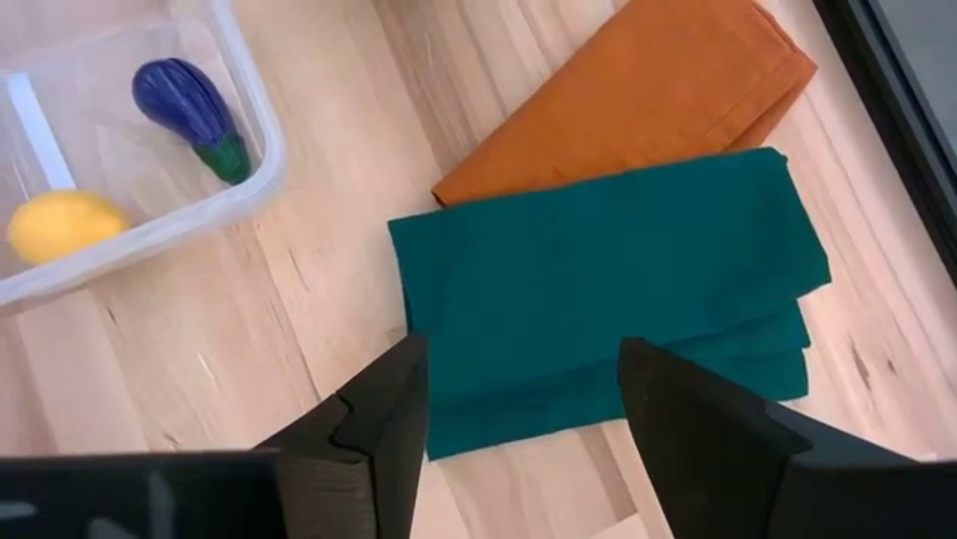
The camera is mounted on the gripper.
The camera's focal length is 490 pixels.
how far do the fingers have to go forward to get to the purple eggplant
In inches, please.

6.5 inches forward.

how far do the fingers have to go forward to get to the orange cloth at pixel column 679, row 87
In inches, please.

8.8 inches forward.

how far do the fingers have to go forward to get to the dark green cloth at pixel column 666, row 255
In inches, please.

6.5 inches forward.

how far do the fingers have to go forward to get to the yellow lemon
In inches, please.

5.0 inches forward.

how far do the fingers have to go forward to get to the white strip at pixel column 27, row 107
In inches, please.

7.5 inches forward.

